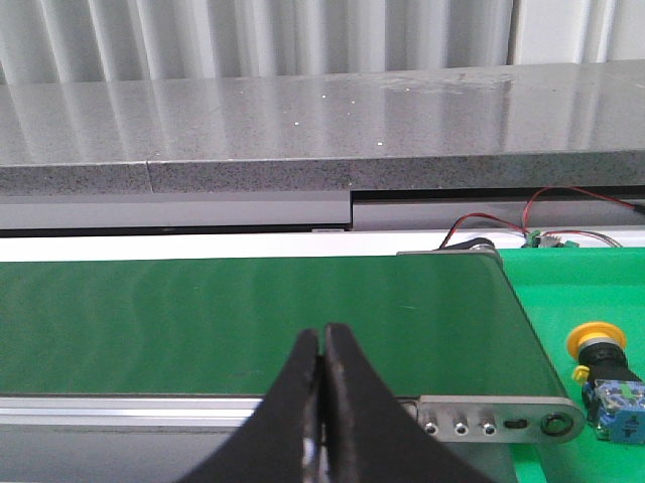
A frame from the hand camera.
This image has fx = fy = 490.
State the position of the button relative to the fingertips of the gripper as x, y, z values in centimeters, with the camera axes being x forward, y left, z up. 20.0, -17.6, -6.2
